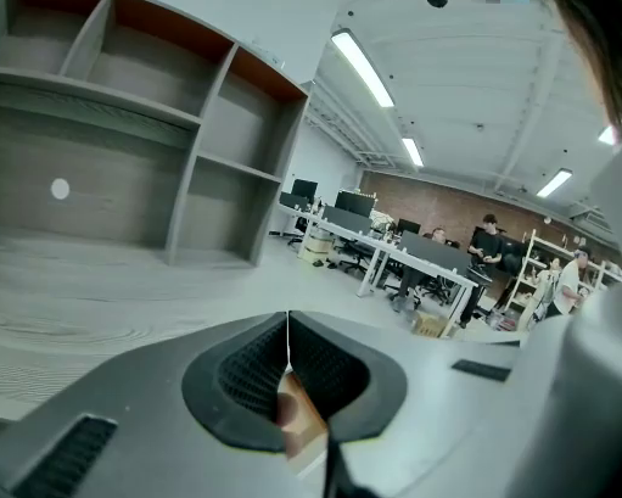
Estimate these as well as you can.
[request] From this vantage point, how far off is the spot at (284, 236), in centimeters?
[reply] 428.3 centimeters
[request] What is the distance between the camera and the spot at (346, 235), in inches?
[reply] 103.2 inches
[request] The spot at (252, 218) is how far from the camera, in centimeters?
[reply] 57.7 centimeters
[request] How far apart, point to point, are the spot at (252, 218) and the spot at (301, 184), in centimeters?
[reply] 297.9 centimeters
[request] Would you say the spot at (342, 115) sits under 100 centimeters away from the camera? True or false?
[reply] false
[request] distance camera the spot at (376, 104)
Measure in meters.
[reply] 2.402 meters
